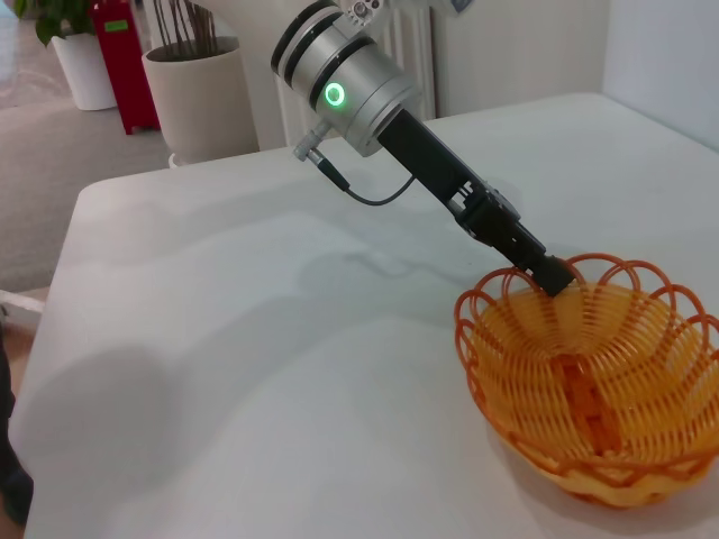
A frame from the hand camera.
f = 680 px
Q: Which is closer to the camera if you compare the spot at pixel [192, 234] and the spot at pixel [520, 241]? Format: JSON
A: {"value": "spot at pixel [520, 241]"}
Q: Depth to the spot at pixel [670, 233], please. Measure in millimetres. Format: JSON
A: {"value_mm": 505}
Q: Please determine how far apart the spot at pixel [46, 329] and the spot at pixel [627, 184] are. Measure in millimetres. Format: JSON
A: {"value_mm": 473}
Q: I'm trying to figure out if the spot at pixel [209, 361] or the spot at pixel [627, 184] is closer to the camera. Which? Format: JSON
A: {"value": "spot at pixel [209, 361]"}
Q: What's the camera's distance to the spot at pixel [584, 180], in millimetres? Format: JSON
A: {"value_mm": 598}
